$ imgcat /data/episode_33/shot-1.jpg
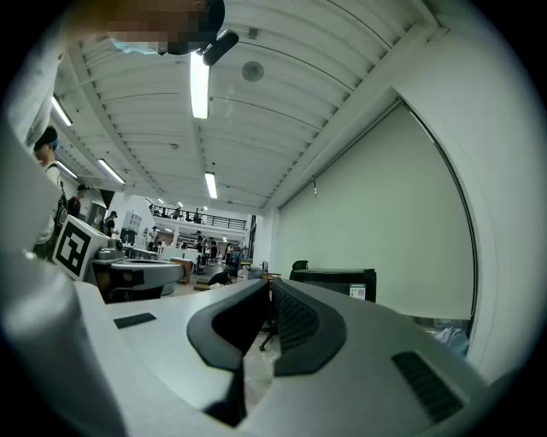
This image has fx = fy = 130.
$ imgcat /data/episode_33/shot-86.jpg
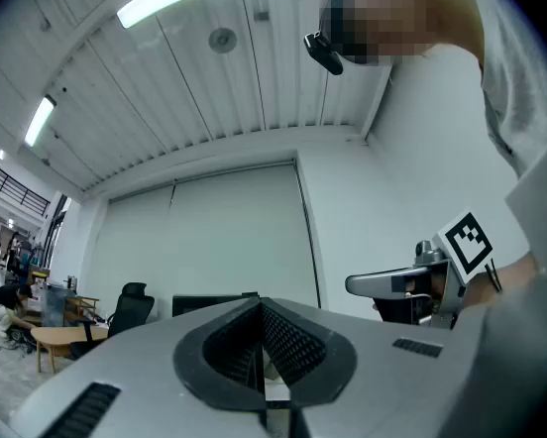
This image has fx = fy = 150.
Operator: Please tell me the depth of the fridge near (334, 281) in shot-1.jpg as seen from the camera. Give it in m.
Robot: about 0.53 m
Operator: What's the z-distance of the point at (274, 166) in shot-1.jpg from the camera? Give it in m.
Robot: about 2.57 m
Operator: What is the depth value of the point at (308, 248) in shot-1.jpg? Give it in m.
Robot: about 2.14 m
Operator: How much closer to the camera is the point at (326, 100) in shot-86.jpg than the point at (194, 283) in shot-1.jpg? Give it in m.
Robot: 1.58 m
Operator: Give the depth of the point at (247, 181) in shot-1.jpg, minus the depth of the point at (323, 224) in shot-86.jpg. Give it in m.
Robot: 1.68 m
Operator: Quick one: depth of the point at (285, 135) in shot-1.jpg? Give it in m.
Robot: about 1.83 m
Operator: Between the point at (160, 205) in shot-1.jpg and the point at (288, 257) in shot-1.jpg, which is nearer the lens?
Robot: the point at (288, 257) in shot-1.jpg
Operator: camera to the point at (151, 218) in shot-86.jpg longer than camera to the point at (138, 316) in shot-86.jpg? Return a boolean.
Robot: true
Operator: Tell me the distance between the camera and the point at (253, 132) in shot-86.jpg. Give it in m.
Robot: about 1.83 m
